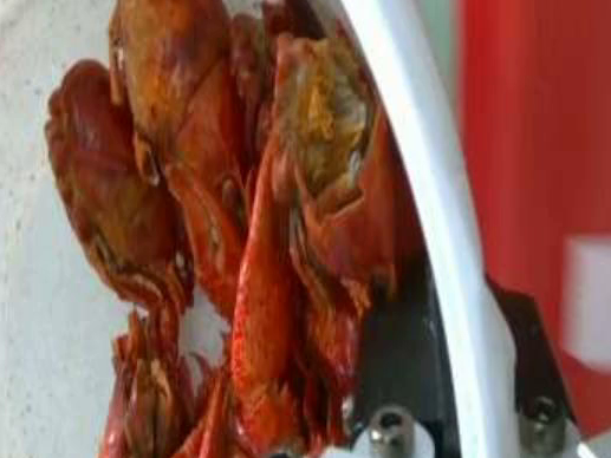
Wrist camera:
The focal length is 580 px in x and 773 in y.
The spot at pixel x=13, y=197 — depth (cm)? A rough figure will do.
about 19 cm
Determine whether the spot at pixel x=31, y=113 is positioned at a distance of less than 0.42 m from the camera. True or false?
true
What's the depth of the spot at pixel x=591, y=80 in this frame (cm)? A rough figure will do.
about 18 cm
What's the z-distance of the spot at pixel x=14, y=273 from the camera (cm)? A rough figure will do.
about 19 cm
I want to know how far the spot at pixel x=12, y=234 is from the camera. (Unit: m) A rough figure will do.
about 0.19 m
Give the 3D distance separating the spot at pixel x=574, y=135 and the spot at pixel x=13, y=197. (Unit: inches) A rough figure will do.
about 7 in
